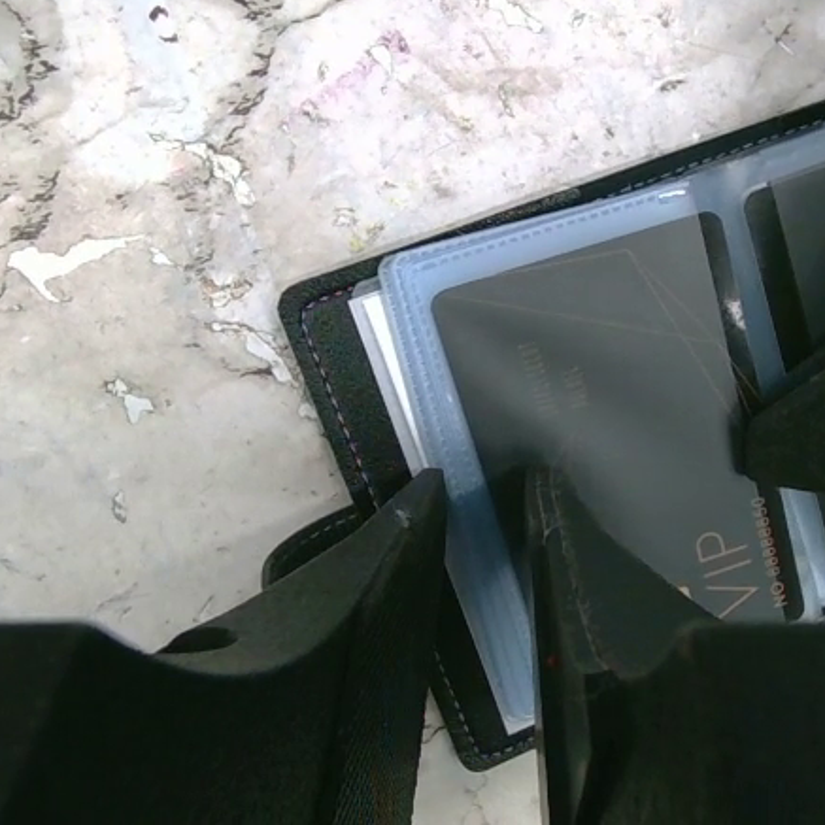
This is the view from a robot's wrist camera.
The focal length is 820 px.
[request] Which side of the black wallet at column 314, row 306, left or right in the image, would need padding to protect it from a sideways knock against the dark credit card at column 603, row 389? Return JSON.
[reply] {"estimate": "right"}
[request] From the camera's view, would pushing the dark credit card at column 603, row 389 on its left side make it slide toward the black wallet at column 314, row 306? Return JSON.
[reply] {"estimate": "no"}
